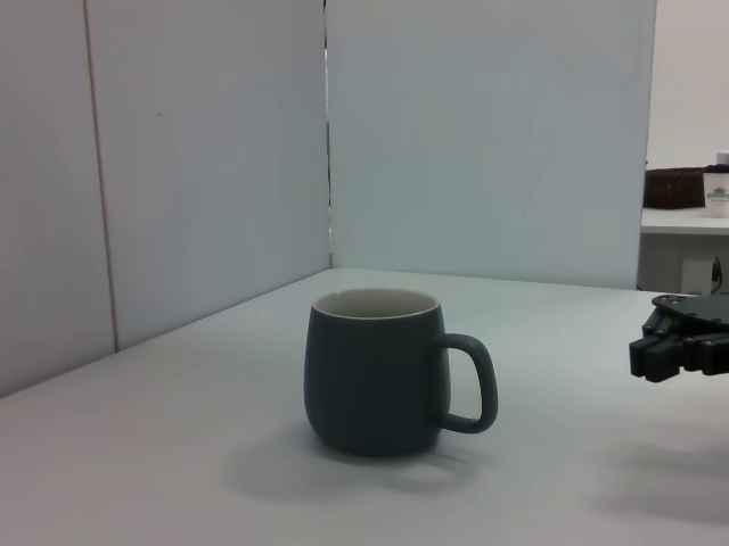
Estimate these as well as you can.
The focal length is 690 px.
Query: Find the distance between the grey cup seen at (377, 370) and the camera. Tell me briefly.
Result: The distance from the camera to the grey cup seen at (377, 370) is 382 mm.
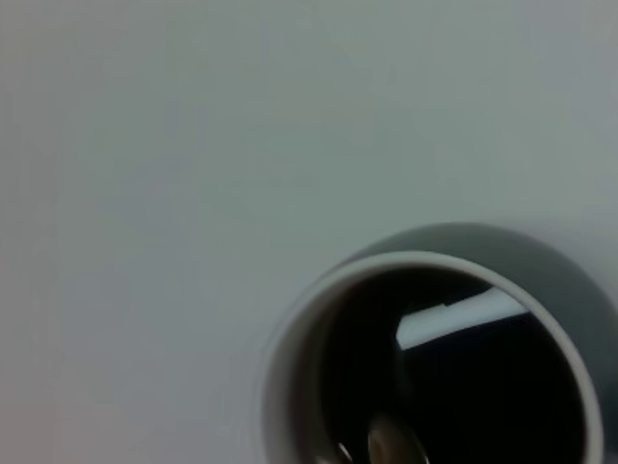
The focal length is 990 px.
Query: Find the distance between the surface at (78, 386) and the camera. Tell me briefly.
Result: The distance from the camera to the surface at (78, 386) is 346 mm.
